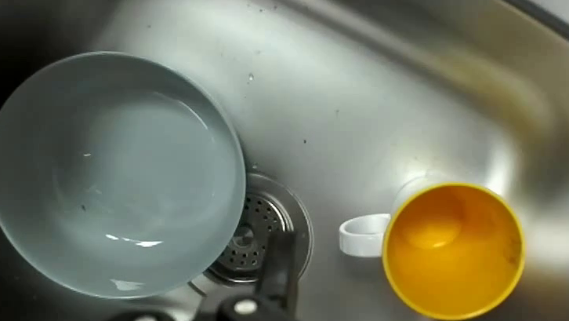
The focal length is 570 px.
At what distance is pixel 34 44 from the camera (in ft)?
1.496

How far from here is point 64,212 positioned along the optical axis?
18.93 inches

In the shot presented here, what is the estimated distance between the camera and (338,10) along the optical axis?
1.489 feet

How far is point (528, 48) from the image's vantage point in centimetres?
39.1

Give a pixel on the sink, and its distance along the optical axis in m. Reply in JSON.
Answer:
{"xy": [312, 98], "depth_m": 0.469}

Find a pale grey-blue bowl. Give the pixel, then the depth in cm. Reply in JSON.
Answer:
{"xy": [116, 176], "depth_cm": 48.3}

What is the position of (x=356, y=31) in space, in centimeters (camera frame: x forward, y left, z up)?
(45.7, -5.8, 10.1)

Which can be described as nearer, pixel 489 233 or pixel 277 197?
pixel 489 233

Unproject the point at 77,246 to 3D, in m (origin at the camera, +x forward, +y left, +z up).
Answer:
(0.474, 0.166, -0.069)

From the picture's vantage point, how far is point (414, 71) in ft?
1.504

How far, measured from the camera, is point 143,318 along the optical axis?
110 mm

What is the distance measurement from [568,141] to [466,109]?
8.2 centimetres

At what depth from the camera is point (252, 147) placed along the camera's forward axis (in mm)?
478

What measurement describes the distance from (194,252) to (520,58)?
0.288 metres

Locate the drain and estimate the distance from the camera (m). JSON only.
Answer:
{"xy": [249, 235], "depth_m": 0.489}

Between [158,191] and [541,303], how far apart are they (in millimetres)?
316

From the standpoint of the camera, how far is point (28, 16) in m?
0.436

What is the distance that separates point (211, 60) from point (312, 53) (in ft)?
0.264
